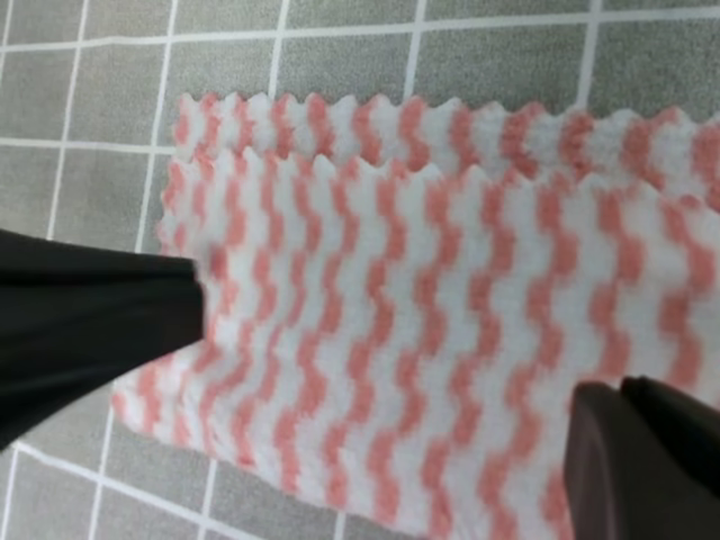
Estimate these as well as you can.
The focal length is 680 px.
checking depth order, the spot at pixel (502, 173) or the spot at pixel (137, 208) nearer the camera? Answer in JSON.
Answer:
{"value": "spot at pixel (502, 173)"}
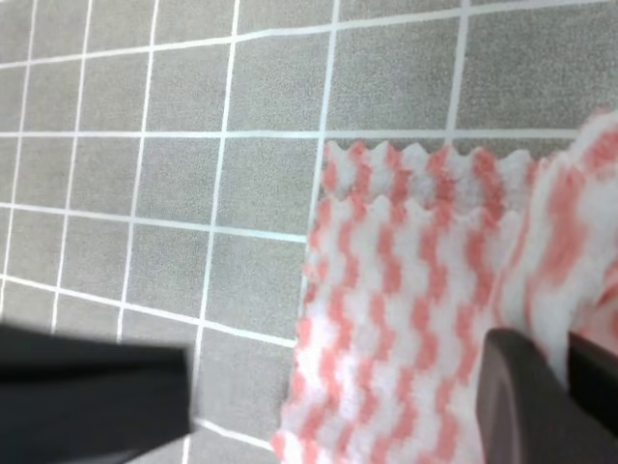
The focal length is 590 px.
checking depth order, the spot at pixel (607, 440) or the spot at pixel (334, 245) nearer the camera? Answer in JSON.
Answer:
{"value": "spot at pixel (607, 440)"}
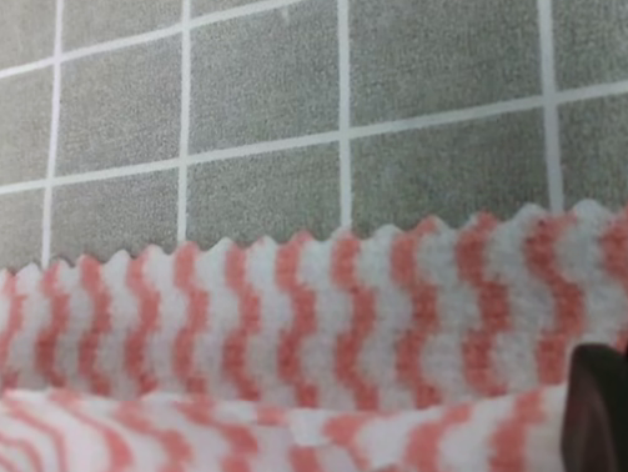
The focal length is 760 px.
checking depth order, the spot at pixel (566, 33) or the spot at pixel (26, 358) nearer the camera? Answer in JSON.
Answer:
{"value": "spot at pixel (566, 33)"}
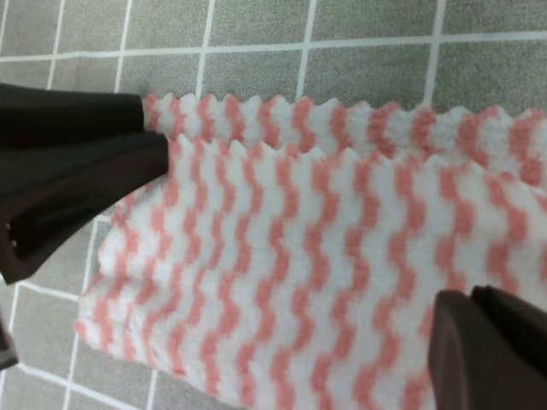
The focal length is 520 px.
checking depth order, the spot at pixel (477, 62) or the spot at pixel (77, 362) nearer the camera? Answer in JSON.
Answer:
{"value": "spot at pixel (477, 62)"}
